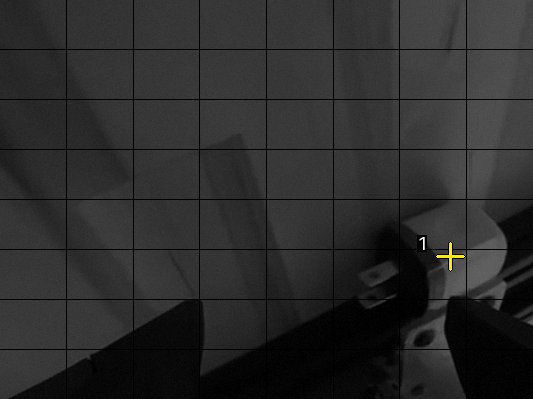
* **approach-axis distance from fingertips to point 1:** 4.4 centimetres
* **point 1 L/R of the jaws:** right
